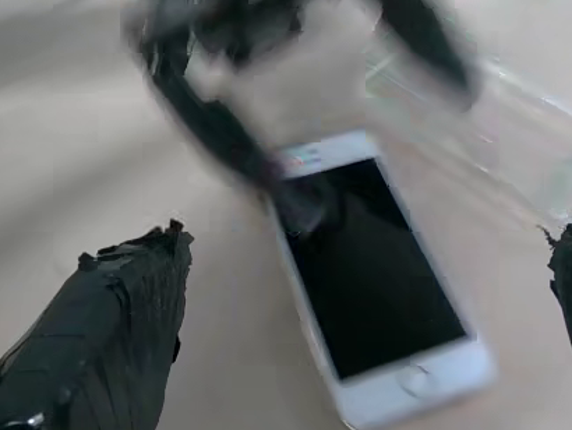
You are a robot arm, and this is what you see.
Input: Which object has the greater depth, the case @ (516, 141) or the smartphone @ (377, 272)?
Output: the case
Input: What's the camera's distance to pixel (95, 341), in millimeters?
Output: 67 millimeters
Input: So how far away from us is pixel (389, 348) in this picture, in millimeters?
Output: 193 millimeters
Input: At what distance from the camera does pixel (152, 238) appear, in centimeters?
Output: 9.8 centimeters
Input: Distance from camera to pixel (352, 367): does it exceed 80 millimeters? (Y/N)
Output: Y
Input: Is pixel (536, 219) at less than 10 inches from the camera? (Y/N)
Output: Y
